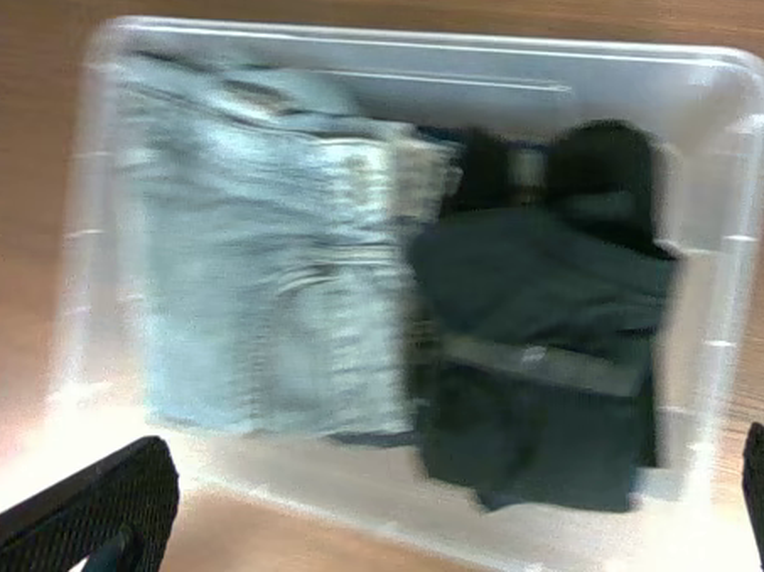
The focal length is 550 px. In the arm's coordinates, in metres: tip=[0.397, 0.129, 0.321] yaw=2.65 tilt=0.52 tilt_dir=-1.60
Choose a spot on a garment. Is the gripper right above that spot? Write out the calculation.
Garment: pixel (284, 189)
Where the gripper would land: (528, 348)
Offset right in the picture ≈ -0.164 m
Offset up in the picture ≈ 0.092 m
Picture right, in the arm's axes = (cos(yaw), sin(yaw)) = (cos(2.65), sin(2.65)) = (-0.882, 0.472)
Picture up, in the arm's axes = (-sin(yaw), cos(yaw)) = (-0.472, -0.882)
Move = offset right × picture right + offset up × picture up = -0.164 × (-0.882, 0.472) + 0.092 × (-0.472, -0.882) = (0.101, -0.159) m
New position = tip + move = (0.397, 0.129) + (0.101, -0.159) = (0.498, -0.030) m
Length of the move = √(0.101² + (-0.159)²) = 0.188 m
Lined up (within 0.02 m)? 0.188 ≥ 0.02, so no
